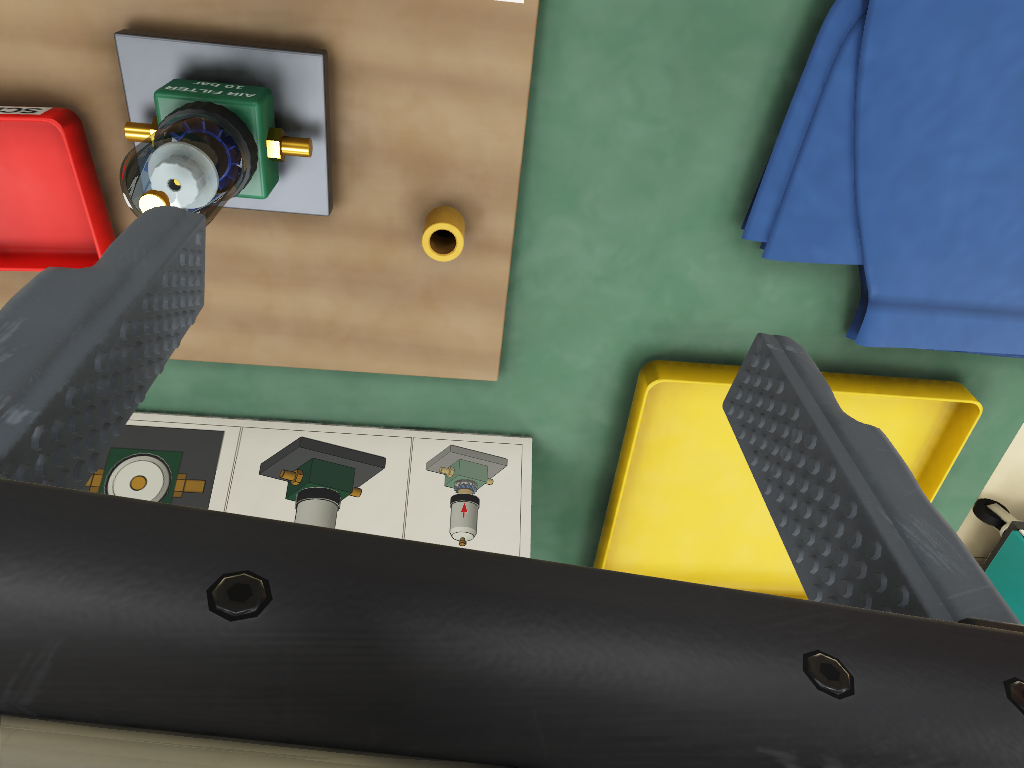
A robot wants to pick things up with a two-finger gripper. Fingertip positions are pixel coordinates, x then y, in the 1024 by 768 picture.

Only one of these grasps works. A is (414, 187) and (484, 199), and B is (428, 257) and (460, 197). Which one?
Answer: B

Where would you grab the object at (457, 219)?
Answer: [[409, 223], [477, 232]]

